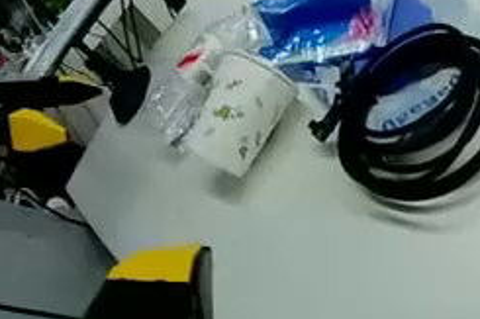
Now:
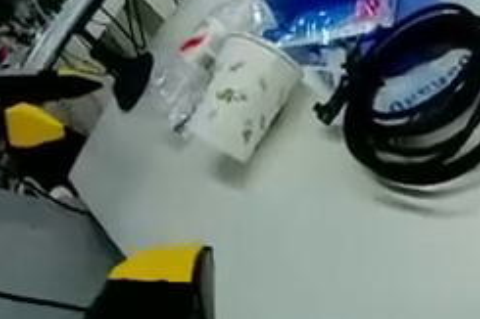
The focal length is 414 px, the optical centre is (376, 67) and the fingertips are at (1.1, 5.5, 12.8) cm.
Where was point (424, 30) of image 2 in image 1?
[415, 49]
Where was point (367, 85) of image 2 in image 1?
[360, 103]
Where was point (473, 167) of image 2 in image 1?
[463, 183]
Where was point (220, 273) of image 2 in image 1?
[218, 275]
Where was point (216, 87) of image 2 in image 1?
[213, 104]
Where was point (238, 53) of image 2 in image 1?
[234, 71]
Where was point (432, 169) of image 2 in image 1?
[423, 185]
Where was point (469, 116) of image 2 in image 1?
[459, 134]
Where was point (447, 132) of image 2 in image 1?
[438, 149]
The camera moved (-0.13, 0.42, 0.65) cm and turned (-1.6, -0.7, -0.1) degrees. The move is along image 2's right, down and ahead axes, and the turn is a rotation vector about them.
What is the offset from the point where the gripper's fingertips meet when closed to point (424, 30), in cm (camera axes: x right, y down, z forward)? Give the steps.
Match in image 1: (415, 49)
Lens distortion: small
Corrected for the turn = (415, 49) rotated by (1.6, 0.7, 0.1) degrees = (420, 37)
Shift in y = 37 - 30 = 7 px, too small to triangulate
Estimated depth ~ 25.6 cm
Right of the camera = (x - centre x) * depth / focal length = (424 - 376) * 25.6 / 414 = 3.0 cm
Down from the camera = (y - centre y) * depth / focal length = (30 - 67) * 25.6 / 414 = -2.3 cm
Offset = (right, down, depth) - fingertips = (3.0, -2.3, 25.6) - (1.1, 5.5, 12.8) = (1.9, -7.8, 12.8) cm
Is that point where the fingertips would close? no
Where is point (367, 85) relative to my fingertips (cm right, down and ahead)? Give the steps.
Match in image 1: (360, 103)
Lens distortion: small
Corrected for the turn = (360, 103) rotated by (1.6, 0.7, 0.1) degrees = (365, 91)
Shift in y = 91 - 85 = 6 px, too small to triangulate
Estimated depth ~ 25.6 cm
Right of the camera = (x - centre x) * depth / focal length = (367 - 376) * 25.6 / 414 = -0.6 cm
Down from the camera = (y - centre y) * depth / focal length = (85 - 67) * 25.6 / 414 = 1.1 cm
Offset = (right, down, depth) - fingertips = (-0.6, 1.1, 25.6) - (1.1, 5.5, 12.8) = (-1.7, -4.4, 12.8) cm
Is that point where the fingertips would close? no
